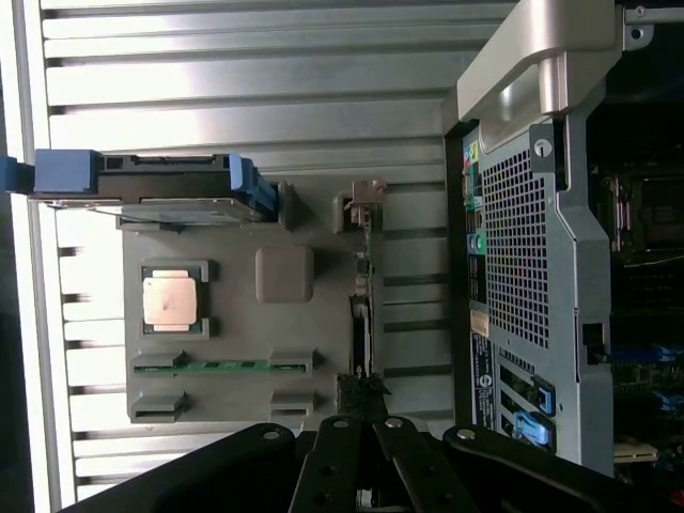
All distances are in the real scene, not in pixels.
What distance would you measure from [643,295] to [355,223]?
0.812 ft

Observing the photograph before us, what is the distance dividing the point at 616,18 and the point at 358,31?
216 millimetres

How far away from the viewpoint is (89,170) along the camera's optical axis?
19.8cm

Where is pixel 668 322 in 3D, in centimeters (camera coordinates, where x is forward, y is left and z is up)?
(34.8, -27.4, -5.1)

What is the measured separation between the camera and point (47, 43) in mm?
355

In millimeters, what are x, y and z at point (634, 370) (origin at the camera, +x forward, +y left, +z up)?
(352, -248, -92)

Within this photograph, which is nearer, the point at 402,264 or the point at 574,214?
the point at 574,214

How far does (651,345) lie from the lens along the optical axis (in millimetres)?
345

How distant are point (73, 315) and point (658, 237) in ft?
1.64

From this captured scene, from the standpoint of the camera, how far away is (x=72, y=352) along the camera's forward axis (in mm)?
360

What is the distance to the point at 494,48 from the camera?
0.776 feet

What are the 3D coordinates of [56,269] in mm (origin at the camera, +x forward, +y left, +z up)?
(356, 244, -7)

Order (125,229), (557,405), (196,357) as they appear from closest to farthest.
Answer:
1. (557,405)
2. (125,229)
3. (196,357)

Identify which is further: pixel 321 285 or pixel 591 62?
pixel 321 285

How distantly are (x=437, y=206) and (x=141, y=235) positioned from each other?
251 mm

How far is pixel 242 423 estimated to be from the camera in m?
0.36

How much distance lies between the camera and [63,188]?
0.647ft

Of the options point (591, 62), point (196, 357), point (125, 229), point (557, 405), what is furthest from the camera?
point (196, 357)

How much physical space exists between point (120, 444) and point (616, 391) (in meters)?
0.43

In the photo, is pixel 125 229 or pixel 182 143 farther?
pixel 182 143

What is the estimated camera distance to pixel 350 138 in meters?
0.36

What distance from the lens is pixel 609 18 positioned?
0.627ft

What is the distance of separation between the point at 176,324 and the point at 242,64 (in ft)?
0.74
